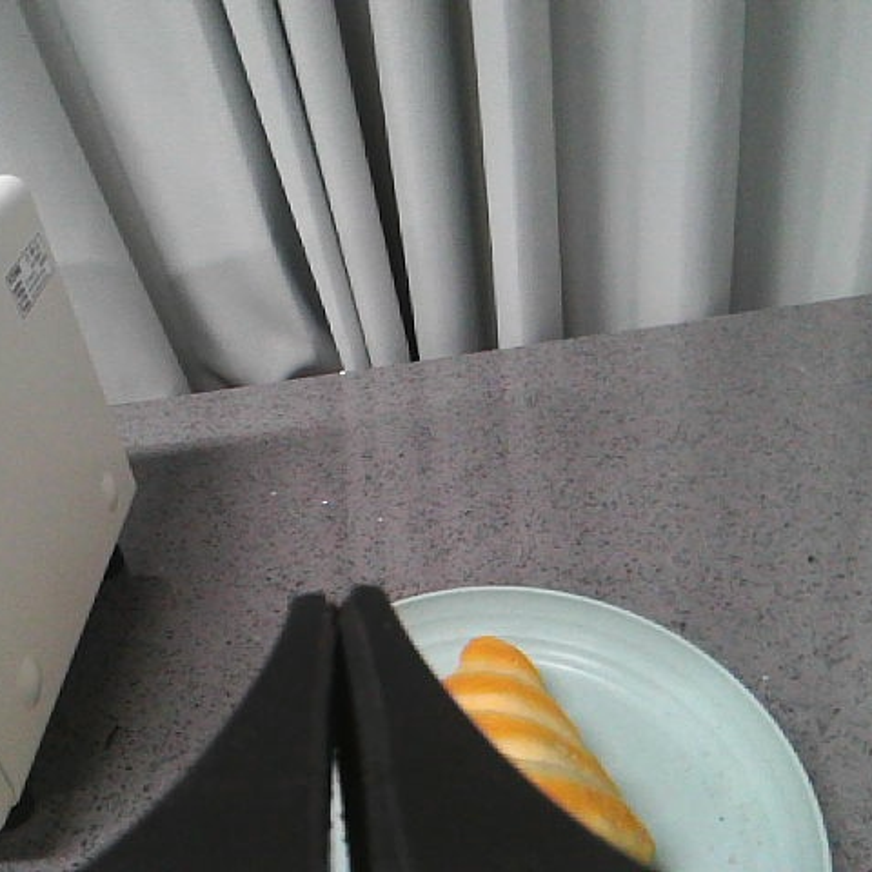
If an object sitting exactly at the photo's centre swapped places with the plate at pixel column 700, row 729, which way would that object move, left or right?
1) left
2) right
2

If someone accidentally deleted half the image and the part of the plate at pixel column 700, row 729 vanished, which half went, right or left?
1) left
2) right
2

